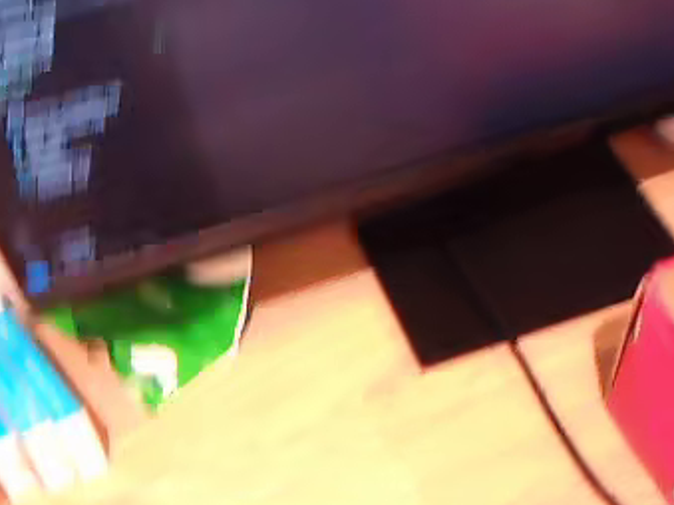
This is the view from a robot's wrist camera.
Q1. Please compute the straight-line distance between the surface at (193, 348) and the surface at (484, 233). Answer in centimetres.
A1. 19.4

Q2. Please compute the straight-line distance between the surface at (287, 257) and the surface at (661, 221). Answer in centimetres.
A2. 23.7

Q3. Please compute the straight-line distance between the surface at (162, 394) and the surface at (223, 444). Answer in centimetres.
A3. 4.8

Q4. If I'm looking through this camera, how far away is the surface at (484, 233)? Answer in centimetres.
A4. 57.0

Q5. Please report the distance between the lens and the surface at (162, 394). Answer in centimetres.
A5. 51.3

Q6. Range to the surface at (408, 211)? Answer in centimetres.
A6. 58.8

